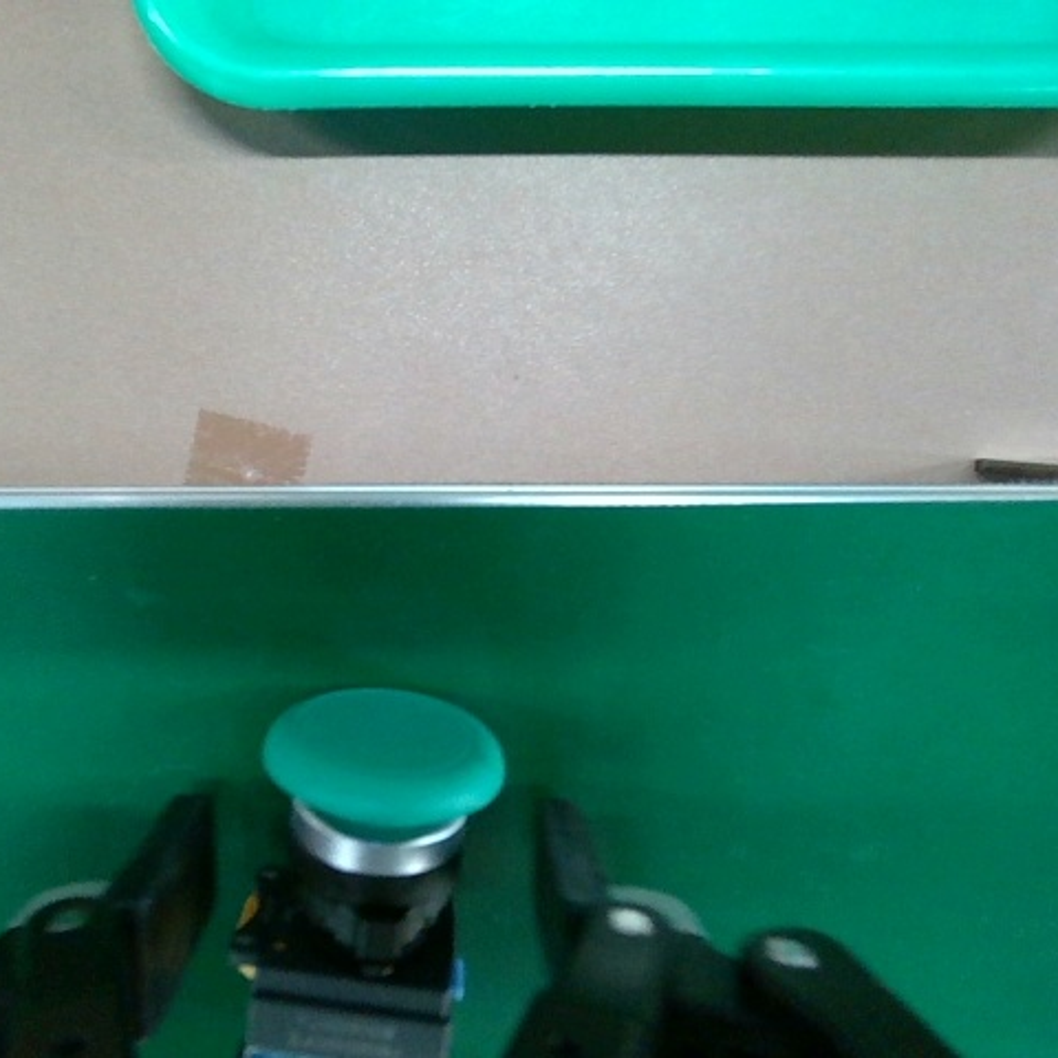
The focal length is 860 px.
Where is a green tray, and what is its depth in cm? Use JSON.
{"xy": [256, 54], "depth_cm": 18.3}
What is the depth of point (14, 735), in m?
0.156
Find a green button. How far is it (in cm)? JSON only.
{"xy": [373, 759], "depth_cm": 13.8}
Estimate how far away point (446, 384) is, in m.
0.214
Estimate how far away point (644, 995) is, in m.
0.097
